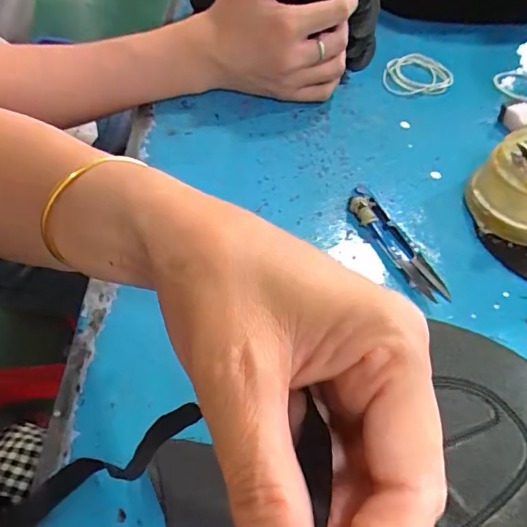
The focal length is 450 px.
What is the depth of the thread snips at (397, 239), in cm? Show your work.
Opposite edges: (354, 189), (449, 302)
True span ≈ 10.5 cm
Span in pixels = √((449 - 354)² + (302 - 189)²) = 148 px
Distance = focal length · true span / span in pixels = 450 · 10.5 / 148 = 31.9 cm
